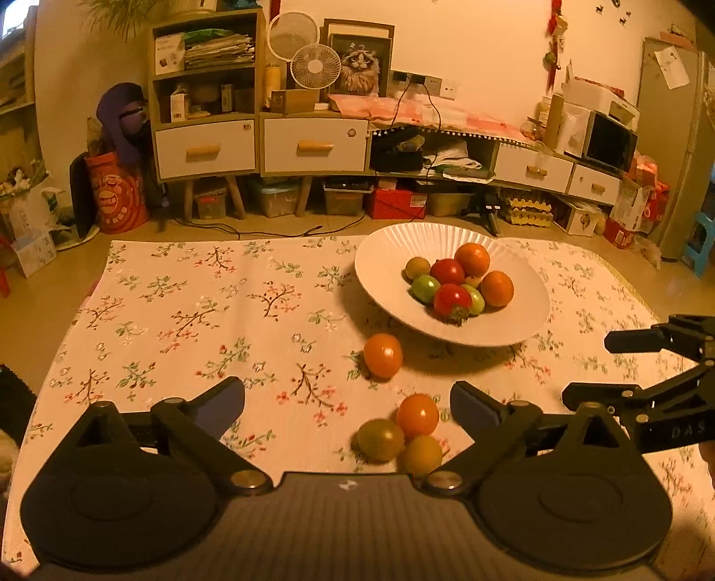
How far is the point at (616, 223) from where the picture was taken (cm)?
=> 139.1
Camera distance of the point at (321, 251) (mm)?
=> 406
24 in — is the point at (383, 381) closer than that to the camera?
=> yes
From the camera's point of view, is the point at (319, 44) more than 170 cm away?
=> no
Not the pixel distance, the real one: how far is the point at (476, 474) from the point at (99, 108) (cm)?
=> 136.6
